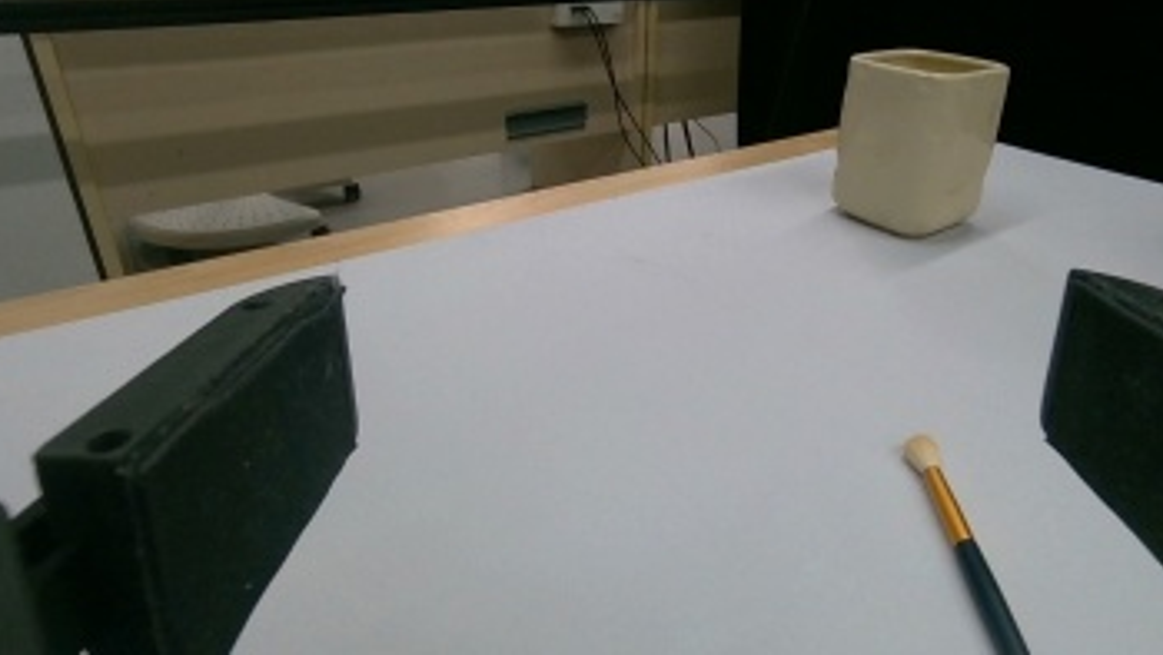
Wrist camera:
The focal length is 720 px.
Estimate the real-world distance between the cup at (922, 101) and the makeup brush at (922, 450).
24.2 centimetres
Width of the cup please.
9.8 centimetres
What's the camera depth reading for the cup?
43.4 centimetres
